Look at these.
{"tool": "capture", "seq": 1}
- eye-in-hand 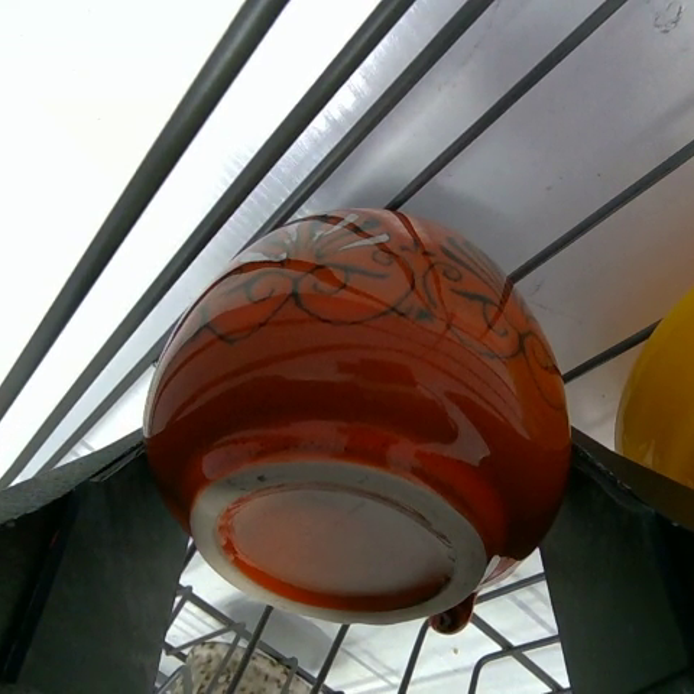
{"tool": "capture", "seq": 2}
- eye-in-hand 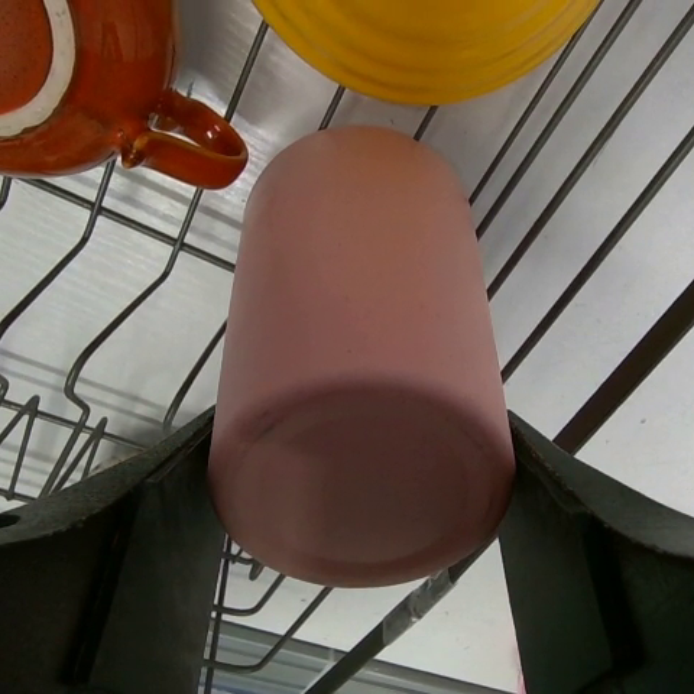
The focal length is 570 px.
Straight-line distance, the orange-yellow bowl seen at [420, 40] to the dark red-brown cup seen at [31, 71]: 9.9 cm.
